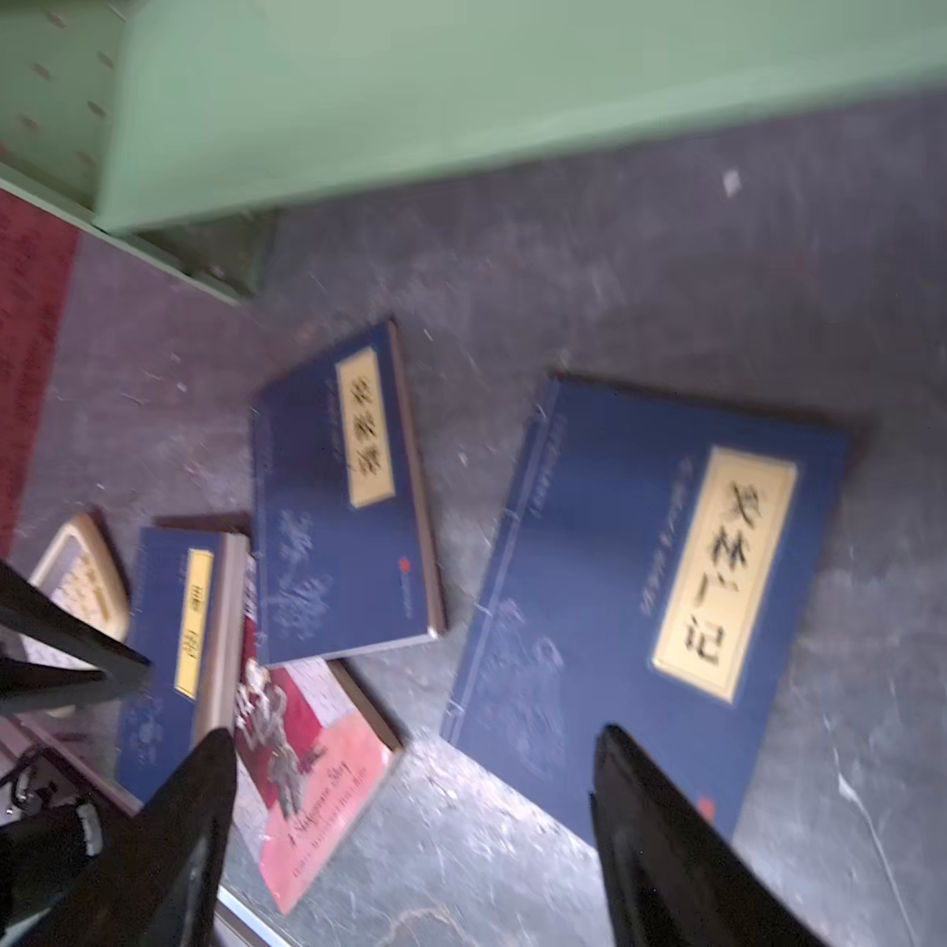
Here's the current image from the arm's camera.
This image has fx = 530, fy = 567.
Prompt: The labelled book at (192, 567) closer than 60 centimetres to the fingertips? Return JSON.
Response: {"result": true}

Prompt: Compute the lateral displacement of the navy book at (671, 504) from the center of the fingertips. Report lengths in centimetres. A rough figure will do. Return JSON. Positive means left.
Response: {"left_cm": -12}

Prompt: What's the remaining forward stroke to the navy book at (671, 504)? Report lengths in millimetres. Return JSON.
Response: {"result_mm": 141}

